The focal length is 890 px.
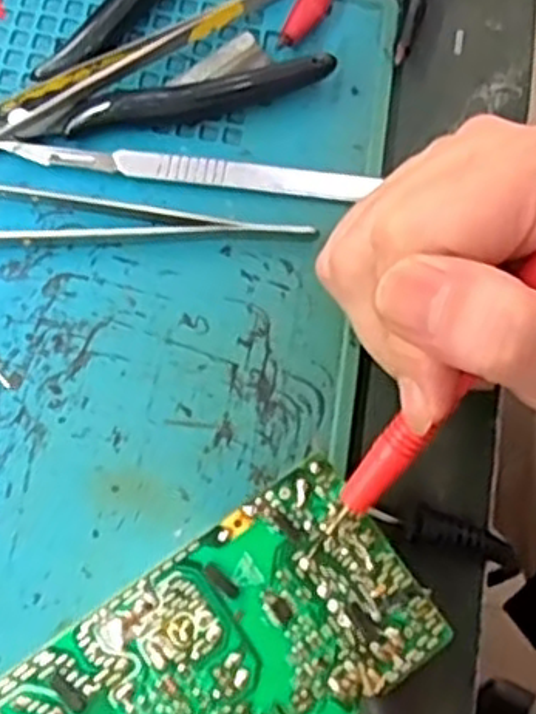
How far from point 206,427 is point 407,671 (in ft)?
0.278

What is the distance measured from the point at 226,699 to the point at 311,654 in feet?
0.077

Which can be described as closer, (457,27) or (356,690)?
(356,690)

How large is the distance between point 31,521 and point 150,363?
5.7 cm

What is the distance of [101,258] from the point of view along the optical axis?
282mm

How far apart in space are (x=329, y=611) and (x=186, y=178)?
13.7cm

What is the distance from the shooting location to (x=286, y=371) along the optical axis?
278 mm

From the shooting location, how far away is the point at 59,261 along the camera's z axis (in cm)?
28.0

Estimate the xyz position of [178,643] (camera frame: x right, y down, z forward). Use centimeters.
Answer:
(-2.3, 7.1, 23.7)

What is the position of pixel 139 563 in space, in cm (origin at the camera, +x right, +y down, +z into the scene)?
(-3.7, 5.7, 26.3)

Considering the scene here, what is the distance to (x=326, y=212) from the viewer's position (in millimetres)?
289

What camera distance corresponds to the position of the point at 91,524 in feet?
0.868

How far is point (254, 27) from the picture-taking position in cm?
30.5

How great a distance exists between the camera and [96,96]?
0.939ft

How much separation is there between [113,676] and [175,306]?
0.105m

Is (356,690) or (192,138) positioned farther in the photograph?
(192,138)

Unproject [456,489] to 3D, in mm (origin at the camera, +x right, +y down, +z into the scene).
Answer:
(55, 38, 277)

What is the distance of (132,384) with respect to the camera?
0.898 ft

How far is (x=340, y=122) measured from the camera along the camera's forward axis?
0.980 feet

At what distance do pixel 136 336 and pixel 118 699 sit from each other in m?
0.100
